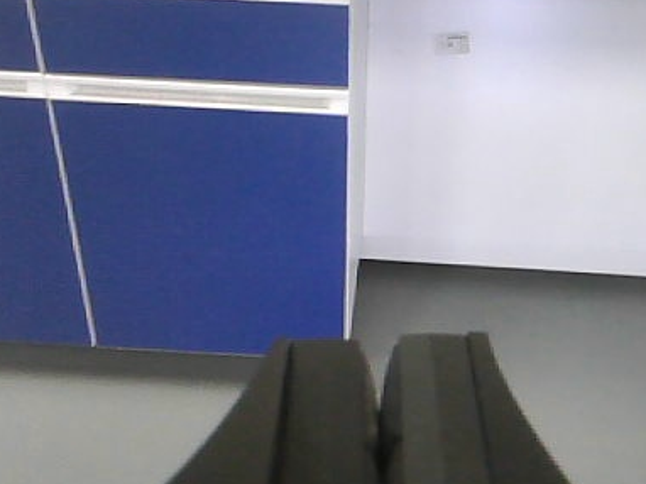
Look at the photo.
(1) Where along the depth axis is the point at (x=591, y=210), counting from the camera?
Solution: 147.5 centimetres
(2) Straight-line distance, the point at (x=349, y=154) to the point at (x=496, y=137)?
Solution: 43.0 centimetres
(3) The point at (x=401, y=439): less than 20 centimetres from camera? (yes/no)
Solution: Yes
